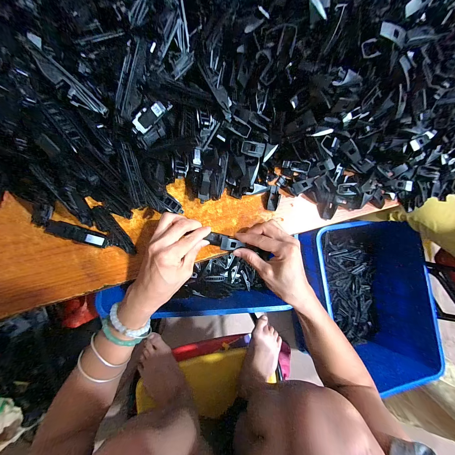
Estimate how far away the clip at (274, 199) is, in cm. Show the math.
Opposite edges: (275, 185), (272, 211)
Physical span ≈ 4.2 cm
Span in the image = √((275 - 272)² + (211 - 185)²) = 26 px
Focal length ≈ 190 px
Distance from the camera = focal length · physical span / span in the image = 190 · 4.2 / 26 = 30.7 cm
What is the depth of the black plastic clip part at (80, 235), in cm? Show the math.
Opposite edges: (44, 225), (108, 243)
Physical span ≈ 8.9 cm
Span in the image = √((108 - 44)² + (243 - 225)²) = 66 px
Distance from the camera = focal length · physical span / span in the image = 190 · 8.9 / 66 = 25.6 cm
